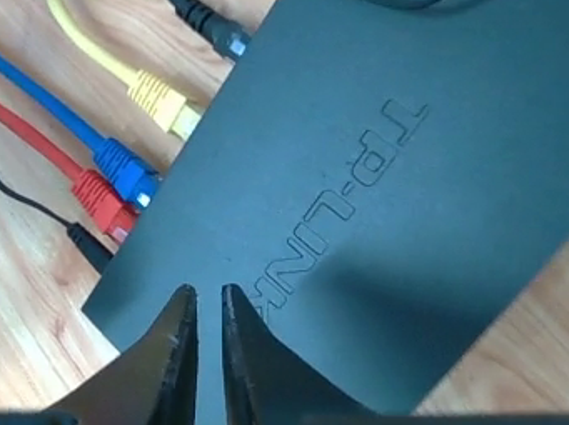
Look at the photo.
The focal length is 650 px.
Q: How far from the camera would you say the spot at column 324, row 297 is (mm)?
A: Around 178 mm.
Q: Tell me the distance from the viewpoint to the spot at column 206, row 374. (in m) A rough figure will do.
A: The depth is 0.19 m.
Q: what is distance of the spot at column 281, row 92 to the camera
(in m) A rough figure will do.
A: Roughly 0.18 m from the viewpoint.
